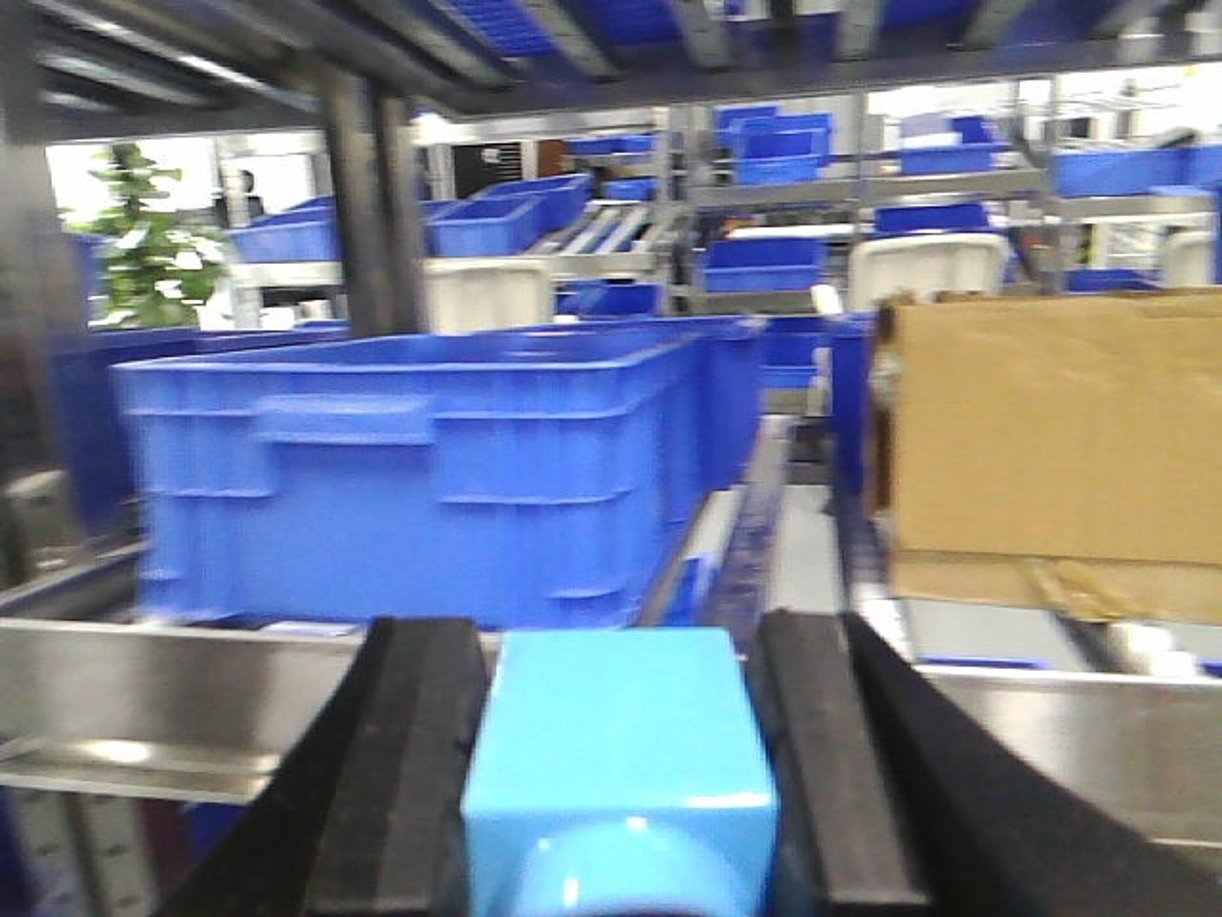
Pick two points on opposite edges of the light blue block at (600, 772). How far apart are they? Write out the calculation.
Real size ≈ 2.7 cm
Opposite edges: (470, 772), (770, 772)
Size in the image = 770 - 470 = 300 px
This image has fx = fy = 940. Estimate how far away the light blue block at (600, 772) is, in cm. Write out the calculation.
Depth = focal length · real size / size in the image = 940 · 2.7 / 300 = 8.5 cm
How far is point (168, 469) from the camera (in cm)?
57.2
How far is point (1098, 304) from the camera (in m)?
0.53
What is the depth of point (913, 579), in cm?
57.5
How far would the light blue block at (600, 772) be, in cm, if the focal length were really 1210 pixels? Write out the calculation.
Depth = focal length · real size / size in the image = 1210 · 2.7 / 300 = 10.9 cm
